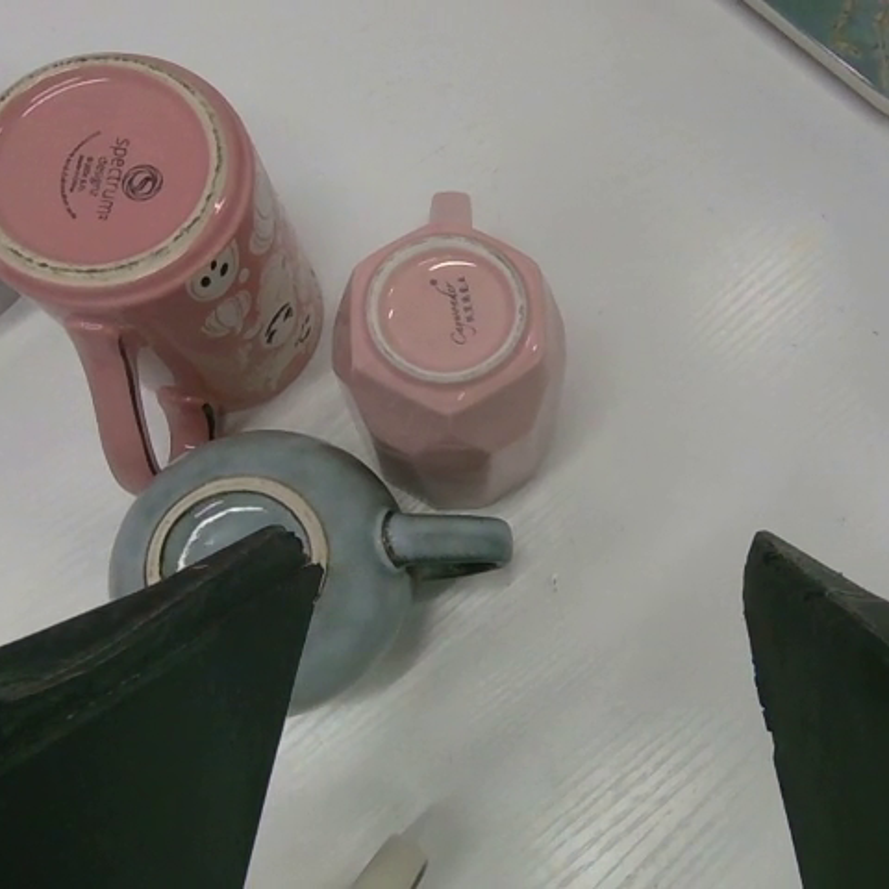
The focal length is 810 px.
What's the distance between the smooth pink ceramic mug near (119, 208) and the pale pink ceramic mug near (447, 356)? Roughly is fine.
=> 4 inches
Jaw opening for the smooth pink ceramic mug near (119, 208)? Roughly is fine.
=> 3 inches
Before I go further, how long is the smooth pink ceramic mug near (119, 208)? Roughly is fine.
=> 5 inches
